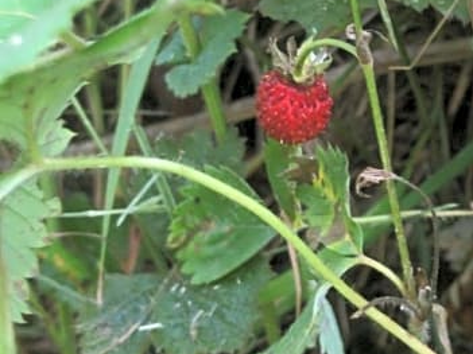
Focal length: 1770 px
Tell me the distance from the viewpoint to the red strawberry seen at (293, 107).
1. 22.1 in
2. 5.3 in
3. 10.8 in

3. 10.8 in

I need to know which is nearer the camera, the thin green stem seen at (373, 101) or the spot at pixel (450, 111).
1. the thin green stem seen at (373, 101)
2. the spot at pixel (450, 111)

1. the thin green stem seen at (373, 101)

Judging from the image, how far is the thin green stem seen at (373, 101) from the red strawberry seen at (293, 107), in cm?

1.6 cm

